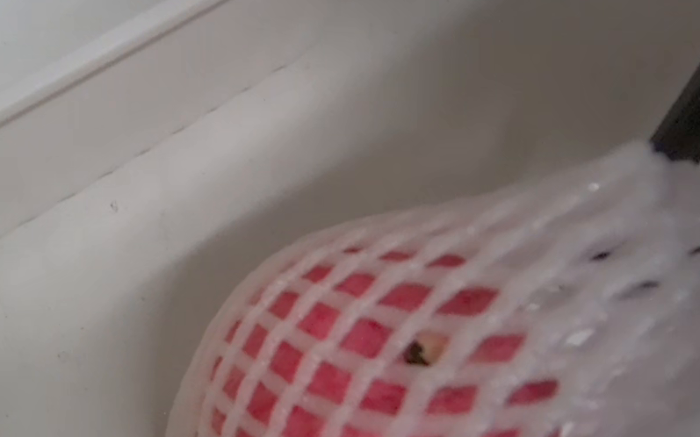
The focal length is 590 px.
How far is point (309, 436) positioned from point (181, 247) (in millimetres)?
88

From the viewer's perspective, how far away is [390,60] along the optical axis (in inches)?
9.87

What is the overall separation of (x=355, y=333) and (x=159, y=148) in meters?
0.11

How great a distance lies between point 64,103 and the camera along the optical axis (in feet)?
0.49

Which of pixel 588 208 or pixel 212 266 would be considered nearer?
pixel 588 208

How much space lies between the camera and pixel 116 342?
0.555 ft

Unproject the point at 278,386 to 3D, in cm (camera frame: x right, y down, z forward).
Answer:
(-1.6, 3.6, 13.1)

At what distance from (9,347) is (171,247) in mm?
60

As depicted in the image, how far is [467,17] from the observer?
0.891ft

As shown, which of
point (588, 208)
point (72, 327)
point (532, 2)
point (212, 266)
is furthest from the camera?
point (532, 2)

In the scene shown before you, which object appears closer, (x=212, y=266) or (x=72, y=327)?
(x=72, y=327)

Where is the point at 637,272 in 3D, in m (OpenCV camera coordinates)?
(0.052, 0.011, 0.131)

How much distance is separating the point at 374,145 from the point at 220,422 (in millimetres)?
122

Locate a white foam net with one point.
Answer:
(666, 302)

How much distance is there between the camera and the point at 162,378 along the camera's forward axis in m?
0.17

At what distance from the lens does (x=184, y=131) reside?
213 mm

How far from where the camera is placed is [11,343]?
16.1cm

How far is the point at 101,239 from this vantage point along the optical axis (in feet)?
0.61
